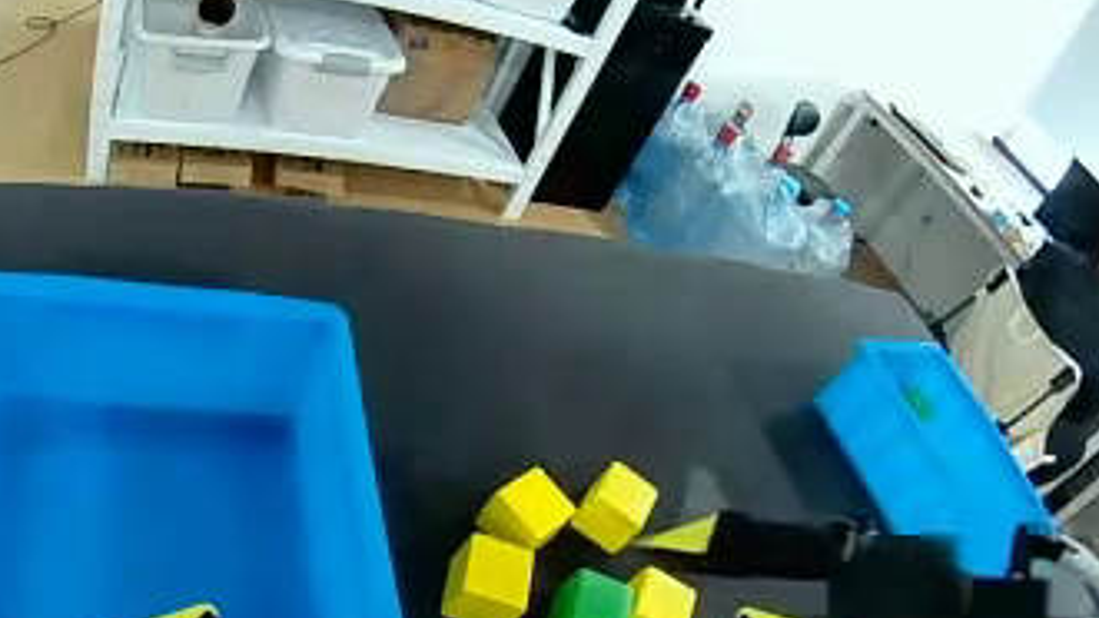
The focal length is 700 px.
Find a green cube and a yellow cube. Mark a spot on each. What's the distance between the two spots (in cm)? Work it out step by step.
Green cube: pixel (592, 606), depth ~ 29.8 cm
Yellow cube: pixel (489, 573), depth ~ 29.0 cm
Gap in the image plane ~ 5.0 cm
Depth gap = 29.8 - 29.0 = 0.8 cm
Straight-line distance = sqrt(gap in the image plane**2 + depth gap**2) = sqrt(5.0**2 + 0.8**2) = 5.1 cm
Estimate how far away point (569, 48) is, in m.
1.54
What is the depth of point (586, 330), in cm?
48.0
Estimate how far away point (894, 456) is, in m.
0.47
